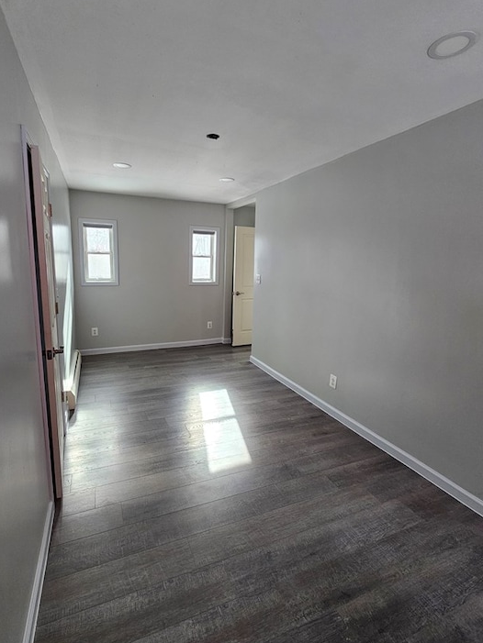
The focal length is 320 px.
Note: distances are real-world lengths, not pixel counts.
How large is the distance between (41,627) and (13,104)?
7.36 ft

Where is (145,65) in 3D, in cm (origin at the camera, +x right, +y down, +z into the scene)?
(-50, -133, 160)

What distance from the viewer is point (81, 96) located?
1.90m

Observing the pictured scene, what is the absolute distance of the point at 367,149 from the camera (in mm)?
2723

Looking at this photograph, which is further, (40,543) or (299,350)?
(299,350)

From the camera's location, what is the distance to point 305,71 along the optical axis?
1.65m

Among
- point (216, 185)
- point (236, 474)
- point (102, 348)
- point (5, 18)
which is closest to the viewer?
point (5, 18)

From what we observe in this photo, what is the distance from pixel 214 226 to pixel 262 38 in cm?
418

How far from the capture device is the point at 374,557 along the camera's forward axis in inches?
69.3

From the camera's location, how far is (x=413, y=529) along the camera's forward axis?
1.96 meters

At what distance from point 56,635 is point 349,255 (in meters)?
3.08

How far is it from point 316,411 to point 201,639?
90.7 inches

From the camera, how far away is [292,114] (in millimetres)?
2138

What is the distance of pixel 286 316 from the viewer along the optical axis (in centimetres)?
401

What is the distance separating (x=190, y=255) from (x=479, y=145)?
4.17 meters

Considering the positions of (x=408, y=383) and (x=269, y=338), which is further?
(x=269, y=338)

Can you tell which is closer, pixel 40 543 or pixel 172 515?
pixel 40 543

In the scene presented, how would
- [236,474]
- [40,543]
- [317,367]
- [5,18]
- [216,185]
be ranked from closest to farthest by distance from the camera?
1. [5,18]
2. [40,543]
3. [236,474]
4. [317,367]
5. [216,185]

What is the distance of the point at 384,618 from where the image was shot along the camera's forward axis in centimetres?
147

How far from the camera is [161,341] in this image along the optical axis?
217 inches

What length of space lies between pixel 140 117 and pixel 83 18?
92cm

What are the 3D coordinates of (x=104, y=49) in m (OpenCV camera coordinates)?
(-0.67, -1.32, 1.48)

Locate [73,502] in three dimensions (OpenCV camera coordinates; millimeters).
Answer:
(-1077, 1145, 2007)
